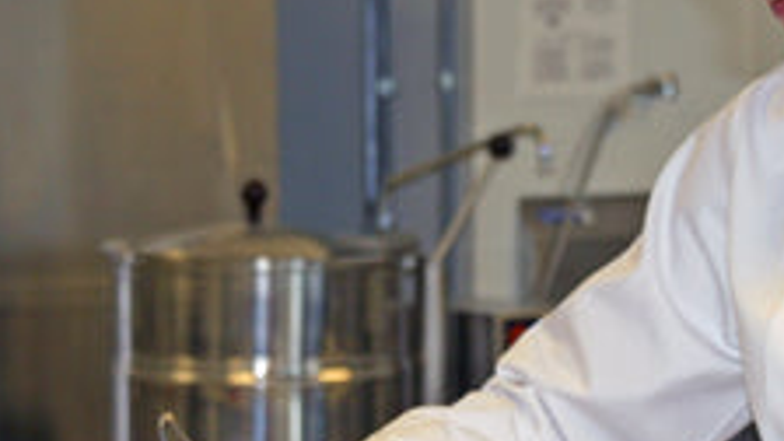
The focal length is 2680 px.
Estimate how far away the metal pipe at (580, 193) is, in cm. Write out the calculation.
Opposite edges: (669, 72), (532, 296)
Physical size ≈ 42.6 cm
Apparent size = √((669 − 532)² + (296 − 72)²) = 263 px
Depth = focal length × physical size / apparent size = 2680 × 42.6 / 263 = 434.1 cm
